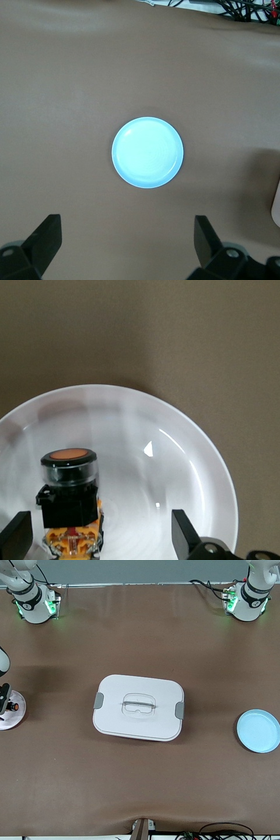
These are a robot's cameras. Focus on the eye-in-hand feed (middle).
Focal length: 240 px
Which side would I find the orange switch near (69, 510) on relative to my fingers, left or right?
Left.

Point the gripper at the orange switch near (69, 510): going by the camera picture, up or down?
Up.

